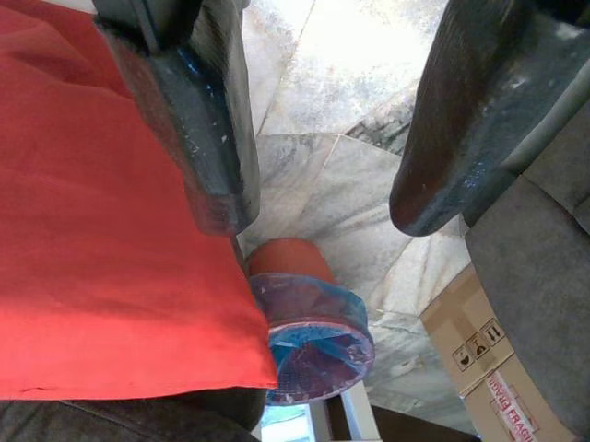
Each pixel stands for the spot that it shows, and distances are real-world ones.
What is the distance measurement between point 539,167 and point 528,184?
0.117ft

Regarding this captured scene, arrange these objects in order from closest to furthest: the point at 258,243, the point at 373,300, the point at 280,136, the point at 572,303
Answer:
the point at 572,303
the point at 280,136
the point at 258,243
the point at 373,300

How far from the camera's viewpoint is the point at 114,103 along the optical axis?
329 millimetres

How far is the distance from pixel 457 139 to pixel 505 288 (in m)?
0.68

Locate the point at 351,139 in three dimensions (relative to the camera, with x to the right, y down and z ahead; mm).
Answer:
(104, -164, 700)

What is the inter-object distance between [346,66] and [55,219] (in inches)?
20.42

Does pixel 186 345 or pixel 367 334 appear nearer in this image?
pixel 186 345

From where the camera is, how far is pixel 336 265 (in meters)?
0.91

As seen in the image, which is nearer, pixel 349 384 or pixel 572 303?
pixel 572 303

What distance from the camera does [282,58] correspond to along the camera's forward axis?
590 millimetres

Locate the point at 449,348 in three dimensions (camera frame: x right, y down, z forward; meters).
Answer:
(0.395, 0.323, 0.939)

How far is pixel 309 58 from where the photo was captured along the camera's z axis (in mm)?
595

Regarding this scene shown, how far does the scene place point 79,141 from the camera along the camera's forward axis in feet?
0.92

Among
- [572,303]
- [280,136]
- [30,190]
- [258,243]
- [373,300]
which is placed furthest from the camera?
[373,300]

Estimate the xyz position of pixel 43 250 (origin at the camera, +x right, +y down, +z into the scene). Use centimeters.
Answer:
(-15.4, 1.6, 21.9)

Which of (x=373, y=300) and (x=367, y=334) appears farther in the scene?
(x=373, y=300)

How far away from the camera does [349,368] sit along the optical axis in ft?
2.34

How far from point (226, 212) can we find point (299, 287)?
561mm

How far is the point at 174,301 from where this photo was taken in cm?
24.5

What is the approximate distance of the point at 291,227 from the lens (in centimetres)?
81.8

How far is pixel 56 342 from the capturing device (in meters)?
0.20

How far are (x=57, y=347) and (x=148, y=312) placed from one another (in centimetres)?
5.1

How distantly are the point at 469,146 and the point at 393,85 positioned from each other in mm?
639
